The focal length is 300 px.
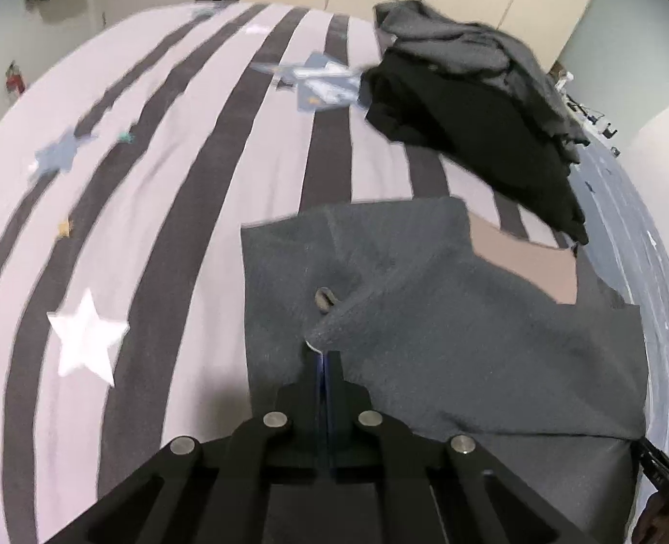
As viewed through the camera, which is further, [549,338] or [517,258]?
[517,258]

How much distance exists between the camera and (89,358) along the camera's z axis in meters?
0.134

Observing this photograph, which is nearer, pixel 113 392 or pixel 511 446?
pixel 113 392

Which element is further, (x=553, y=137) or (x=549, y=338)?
(x=553, y=137)

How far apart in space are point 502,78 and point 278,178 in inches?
10.85

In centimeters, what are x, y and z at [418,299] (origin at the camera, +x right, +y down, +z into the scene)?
(5.8, 1.8, 19.9)

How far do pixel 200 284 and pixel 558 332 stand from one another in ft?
0.983

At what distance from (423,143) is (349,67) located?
0.637 ft

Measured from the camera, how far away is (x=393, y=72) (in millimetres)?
278

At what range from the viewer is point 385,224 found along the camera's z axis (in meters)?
0.224

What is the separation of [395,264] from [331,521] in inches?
6.65

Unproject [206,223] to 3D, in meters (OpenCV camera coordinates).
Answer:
(-0.093, -0.036, 0.201)

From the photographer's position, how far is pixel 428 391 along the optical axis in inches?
6.46

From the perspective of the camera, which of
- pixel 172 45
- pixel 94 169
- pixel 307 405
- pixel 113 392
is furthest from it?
pixel 172 45

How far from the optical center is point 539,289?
0.241 meters

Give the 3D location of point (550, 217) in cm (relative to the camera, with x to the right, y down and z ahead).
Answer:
(26.9, -7.0, 29.7)

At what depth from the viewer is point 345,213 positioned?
0.219 meters

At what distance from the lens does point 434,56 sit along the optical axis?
0.261m

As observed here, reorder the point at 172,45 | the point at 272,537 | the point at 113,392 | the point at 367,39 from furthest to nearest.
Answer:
the point at 367,39 > the point at 172,45 > the point at 113,392 > the point at 272,537

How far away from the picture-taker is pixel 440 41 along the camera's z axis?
0.260 metres

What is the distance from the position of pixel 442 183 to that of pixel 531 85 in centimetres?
16.7

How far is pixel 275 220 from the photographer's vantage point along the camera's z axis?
8.03 inches

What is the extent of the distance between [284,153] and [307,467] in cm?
24.9
